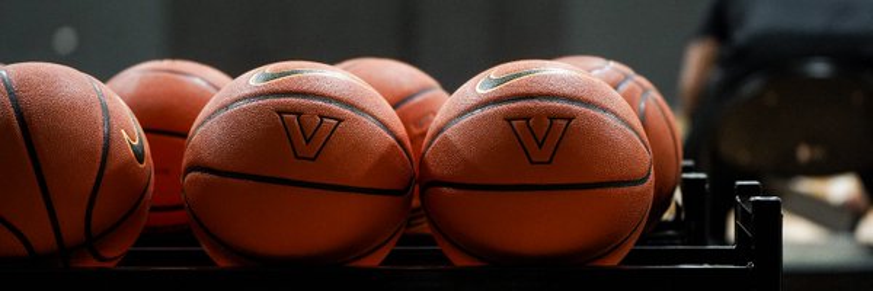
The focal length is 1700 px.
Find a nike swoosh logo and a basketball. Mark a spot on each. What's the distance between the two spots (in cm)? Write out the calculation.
Nike swoosh logo: at (294, 73), depth ≈ 181.7 cm
Basketball: at (299, 169), depth ≈ 173.1 cm
Gap in the image plane ≈ 10.2 cm
Depth gap = 181.7 - 173.1 = 8.6 cm
Total distance = √(gap in the image plane² + depth gap²) = √(10.2² + 8.6²) = 13.3 cm
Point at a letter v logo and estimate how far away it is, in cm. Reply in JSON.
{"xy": [540, 137], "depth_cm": 173.5}
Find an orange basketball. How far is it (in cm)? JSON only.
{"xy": [537, 168], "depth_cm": 172.9}
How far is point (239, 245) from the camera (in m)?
1.76
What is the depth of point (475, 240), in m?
1.76
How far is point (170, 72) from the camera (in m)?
2.06
